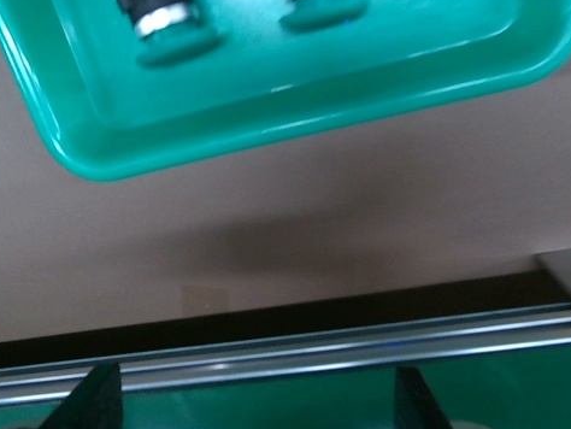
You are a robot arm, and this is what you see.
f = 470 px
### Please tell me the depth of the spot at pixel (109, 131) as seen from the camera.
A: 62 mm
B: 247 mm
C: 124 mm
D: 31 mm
B

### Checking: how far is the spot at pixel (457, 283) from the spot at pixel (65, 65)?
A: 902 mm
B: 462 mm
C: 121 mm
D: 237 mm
D

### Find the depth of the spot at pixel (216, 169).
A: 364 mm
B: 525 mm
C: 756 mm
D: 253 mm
D

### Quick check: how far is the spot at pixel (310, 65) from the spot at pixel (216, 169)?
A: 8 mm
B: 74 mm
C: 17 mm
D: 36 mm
B

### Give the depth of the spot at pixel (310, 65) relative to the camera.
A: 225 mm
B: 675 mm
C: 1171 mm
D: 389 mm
A

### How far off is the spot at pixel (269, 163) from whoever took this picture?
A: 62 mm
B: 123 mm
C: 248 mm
C

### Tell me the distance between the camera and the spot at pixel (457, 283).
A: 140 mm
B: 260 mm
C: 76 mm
B

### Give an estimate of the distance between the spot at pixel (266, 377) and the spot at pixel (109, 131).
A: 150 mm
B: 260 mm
A

